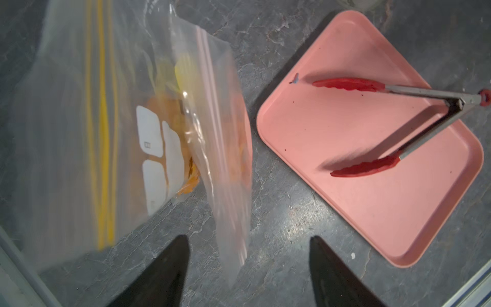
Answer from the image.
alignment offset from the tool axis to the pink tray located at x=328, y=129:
12 centimetres right and 0 centimetres up
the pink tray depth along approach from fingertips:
17 centimetres
